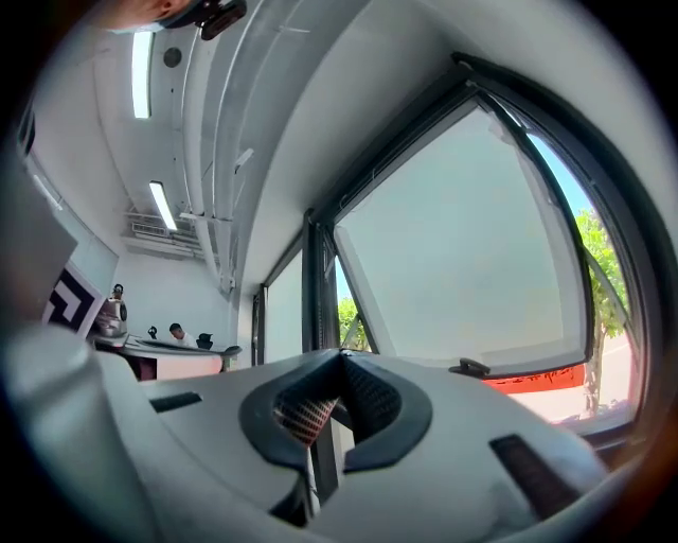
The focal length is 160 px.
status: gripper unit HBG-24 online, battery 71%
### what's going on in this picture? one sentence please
it's a fisheye view from a gripper in a bright indoor room, with a tilted-open window beside it and a person in the background.

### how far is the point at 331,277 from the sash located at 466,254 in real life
I get 54.1 centimetres.

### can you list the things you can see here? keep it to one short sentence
there's a gripper, dark-framed windows, ceiling lights, pipes, a person in the background and some greenery outside.

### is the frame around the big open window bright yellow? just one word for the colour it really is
black

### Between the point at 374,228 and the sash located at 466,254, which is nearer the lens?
Closer: the sash located at 466,254

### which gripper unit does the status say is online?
unit HBG-24

